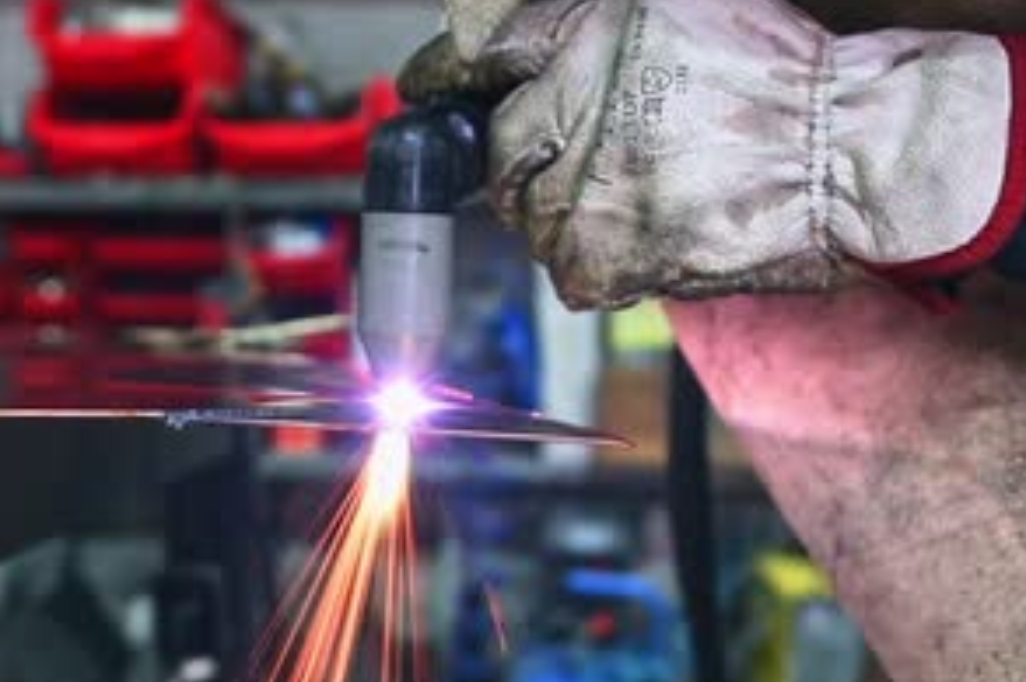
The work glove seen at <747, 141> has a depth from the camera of 19 inches.
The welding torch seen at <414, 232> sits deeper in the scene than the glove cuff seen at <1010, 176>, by 3 inches.
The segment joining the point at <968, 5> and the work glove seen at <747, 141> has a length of 5 inches.
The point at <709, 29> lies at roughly 19 inches from the camera.
